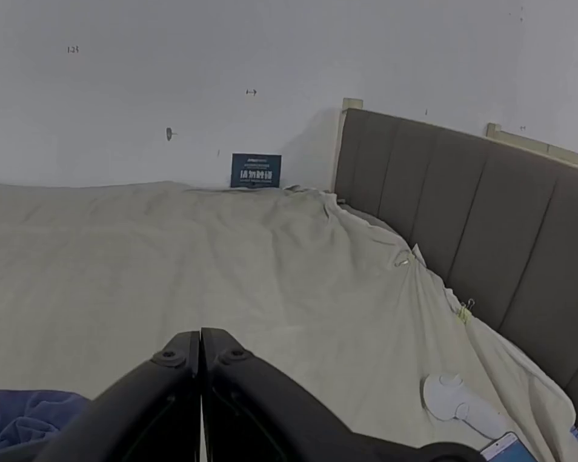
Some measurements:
What's the camera depth reading for pixel (x=265, y=214)?
=> 0.932 m
For pixel (x=389, y=300) and pixel (x=200, y=111), whose distance to the camera is larger?
=> Pixel (x=200, y=111)
what depth is pixel (x=103, y=358) at
=> 0.392 m
